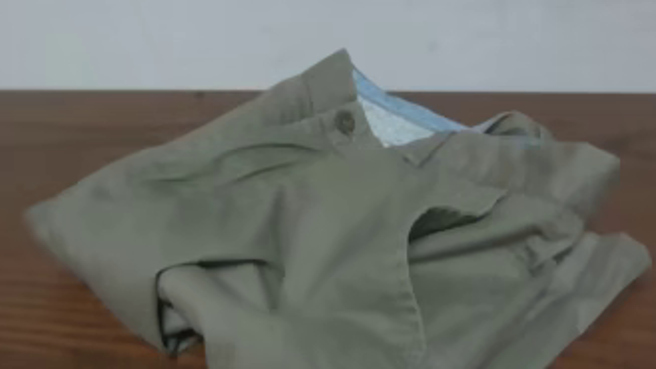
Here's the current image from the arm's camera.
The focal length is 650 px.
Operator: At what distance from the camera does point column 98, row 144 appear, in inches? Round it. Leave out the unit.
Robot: 21
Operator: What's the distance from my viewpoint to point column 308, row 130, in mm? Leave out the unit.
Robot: 431
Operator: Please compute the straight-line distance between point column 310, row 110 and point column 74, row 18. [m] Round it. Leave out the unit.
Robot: 0.31
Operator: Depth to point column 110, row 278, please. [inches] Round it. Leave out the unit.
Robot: 12
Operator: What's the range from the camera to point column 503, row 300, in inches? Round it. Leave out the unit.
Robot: 13
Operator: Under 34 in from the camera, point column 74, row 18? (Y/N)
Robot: Y
